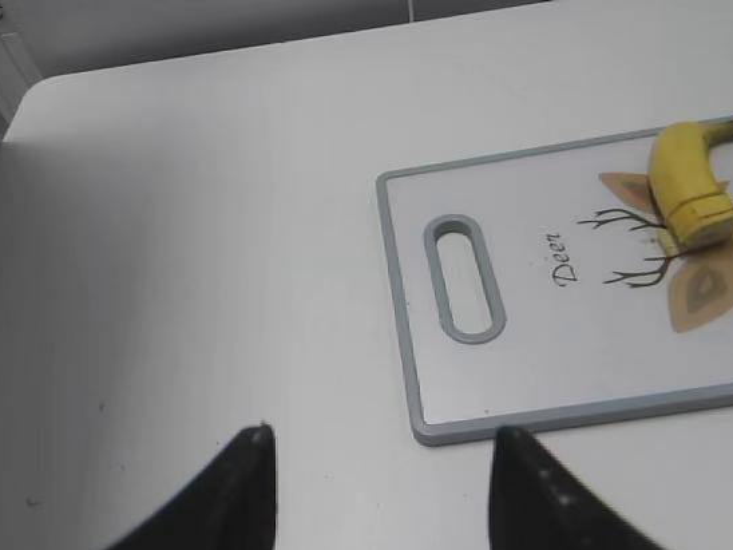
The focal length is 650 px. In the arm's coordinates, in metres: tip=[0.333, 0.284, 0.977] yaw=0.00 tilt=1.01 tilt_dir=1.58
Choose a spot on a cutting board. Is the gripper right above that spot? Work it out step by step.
Cutting board: at (602, 328)
Spot straight below the gripper: below the image
Error right in the image ≈ 0.132 m
Error up in the image ≈ 0.179 m
Image right, in the arm's axes = (cos(yaw), sin(yaw)) = (cos(0.00), sin(0.00)) = (1.000, 0.000)
Image up, in the arm's axes = (-sin(yaw), cos(yaw)) = (0.000, 1.000)
Move = error right · image right + error up · image up = 0.132 · (1.000, 0.000) + 0.179 · (0.000, 1.000) = (0.132, 0.179) m
Goal = tip + move = (0.333, 0.284) + (0.132, 0.179) = (0.465, 0.463) m
Distance to move = √(0.132² + 0.179²) = 0.222 m
Lined up (within 0.02 m)? 0.222 ≥ 0.02, so no
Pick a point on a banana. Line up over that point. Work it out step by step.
Banana: at (701, 214)
Spot straight below the gripper: below the image
Error right in the image ≈ 0.194 m
Error up in the image ≈ 0.238 m
Image right, in the arm's axes = (cos(yaw), sin(yaw)) = (cos(0.00), sin(0.00)) = (1.000, 0.000)
Image up, in the arm's axes = (-sin(yaw), cos(yaw)) = (0.000, 1.000)
Move = error right · image right + error up · image up = 0.194 · (1.000, 0.000) + 0.238 · (0.000, 1.000) = (0.194, 0.238) m
Goal = tip + move = (0.333, 0.284) + (0.194, 0.238) = (0.527, 0.522) m
Distance to move = √(0.194² + 0.238²) = 0.307 m
Lined up already (within 0.02 m)? 0.307 ≥ 0.02, so no
